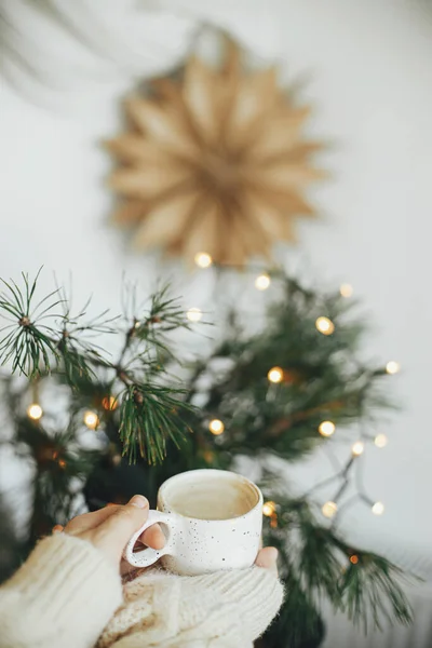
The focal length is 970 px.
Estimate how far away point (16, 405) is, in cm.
101.2
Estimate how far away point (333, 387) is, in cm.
100.2
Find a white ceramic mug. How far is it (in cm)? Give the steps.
Pixel: (204, 524)
Endpoints: (124, 556), (261, 499)
Apparent size = √((261 − 124)² + (556 − 499)²) = 148 px
Real size ≈ 11.7 cm
Distance = focal length × real size ÷ apparent size = 970 × 11.7 ÷ 148 = 76.7 cm
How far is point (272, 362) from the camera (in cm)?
99.7
